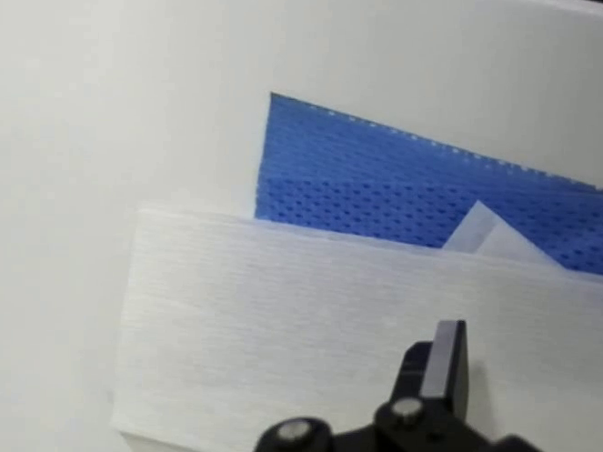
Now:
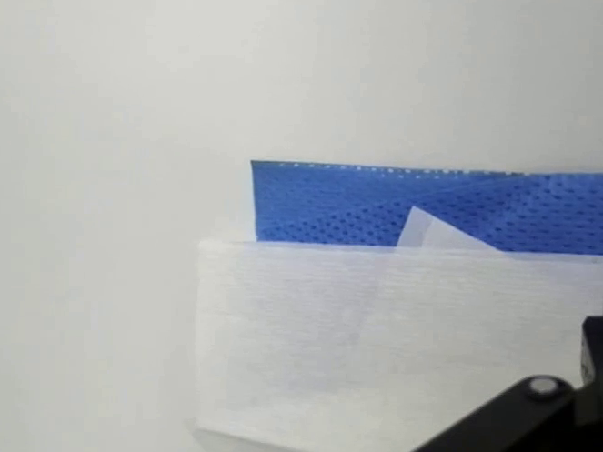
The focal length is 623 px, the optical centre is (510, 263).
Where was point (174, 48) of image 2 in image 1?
[17, 118]
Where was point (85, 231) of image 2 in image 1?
out of view
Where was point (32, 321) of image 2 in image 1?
out of view
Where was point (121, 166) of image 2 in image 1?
out of view
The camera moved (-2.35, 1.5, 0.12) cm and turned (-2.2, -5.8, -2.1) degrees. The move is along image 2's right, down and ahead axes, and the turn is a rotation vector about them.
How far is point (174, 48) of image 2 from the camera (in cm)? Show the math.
In image 1: (17, 118)
Lens distortion: small
Without the rotation = (17, 118) rotated by (2.2, 5.8, 2.1) degrees = (114, 88)
Disparity in x = 114 - 174 = -60 px
Pixels from centre = 114 - 510 = -396 px
Depth = (focal length * move right - pixels from centre * move ahead) / disparity = (623 * (-2.35) - (-396) * 0.12) / (-60) = (-1464.05 - (-47.52)) / (-60) = -1416.53 / (-60) = 23.6 cm
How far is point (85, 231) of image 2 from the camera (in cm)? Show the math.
In image 1: out of view, so can't triangulate
Depth: about 28.1 cm
